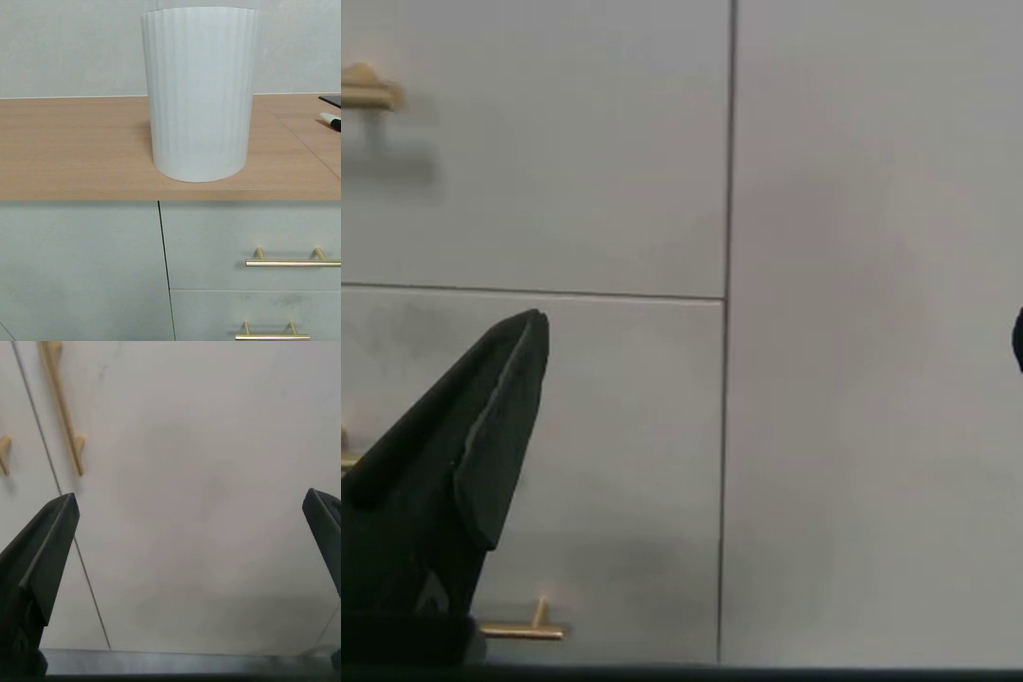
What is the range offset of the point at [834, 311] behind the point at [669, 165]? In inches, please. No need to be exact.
2
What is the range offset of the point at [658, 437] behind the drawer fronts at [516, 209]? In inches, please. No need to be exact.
4
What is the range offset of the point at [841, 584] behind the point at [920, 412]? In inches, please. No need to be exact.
6
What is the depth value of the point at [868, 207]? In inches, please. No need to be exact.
11
